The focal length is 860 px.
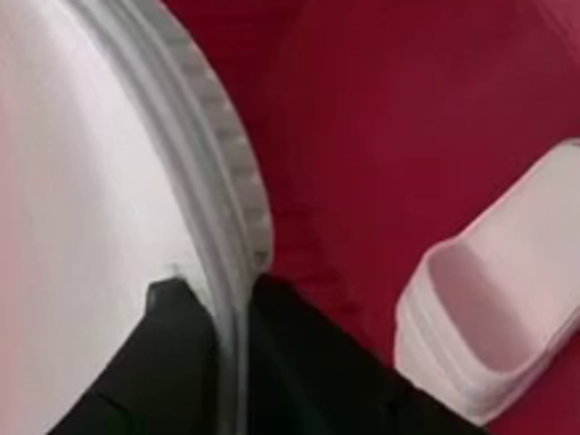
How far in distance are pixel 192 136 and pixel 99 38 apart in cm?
1.9

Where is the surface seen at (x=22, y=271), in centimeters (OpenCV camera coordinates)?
(-4.5, 0.9, 13.9)

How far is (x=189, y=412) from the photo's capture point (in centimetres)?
7.2

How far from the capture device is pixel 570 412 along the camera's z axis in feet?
1.870

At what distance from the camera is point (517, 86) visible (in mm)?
560

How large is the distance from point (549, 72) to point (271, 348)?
490 millimetres

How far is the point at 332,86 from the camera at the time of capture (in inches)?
27.50

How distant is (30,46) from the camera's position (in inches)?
4.93

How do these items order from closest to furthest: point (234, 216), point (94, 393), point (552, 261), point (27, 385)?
point (94, 393)
point (234, 216)
point (27, 385)
point (552, 261)

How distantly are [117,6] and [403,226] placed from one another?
0.555 metres

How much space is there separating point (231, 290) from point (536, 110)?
1.576 ft

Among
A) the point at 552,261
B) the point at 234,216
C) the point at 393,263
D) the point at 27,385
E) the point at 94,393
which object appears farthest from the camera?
the point at 393,263

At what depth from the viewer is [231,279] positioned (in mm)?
105

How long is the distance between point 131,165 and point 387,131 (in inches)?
21.67

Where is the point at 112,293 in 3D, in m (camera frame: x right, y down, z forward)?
(-0.027, 0.011, 0.127)

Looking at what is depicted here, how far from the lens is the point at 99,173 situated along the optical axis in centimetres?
12.3

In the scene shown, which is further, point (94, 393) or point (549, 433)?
point (549, 433)

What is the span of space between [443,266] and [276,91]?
9.89 inches

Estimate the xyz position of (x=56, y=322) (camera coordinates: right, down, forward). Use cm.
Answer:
(-3.8, 1.7, 13.6)

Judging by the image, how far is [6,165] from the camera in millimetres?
136

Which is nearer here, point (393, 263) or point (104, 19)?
point (104, 19)

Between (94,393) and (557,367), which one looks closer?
(94,393)

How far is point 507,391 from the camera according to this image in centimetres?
55.9
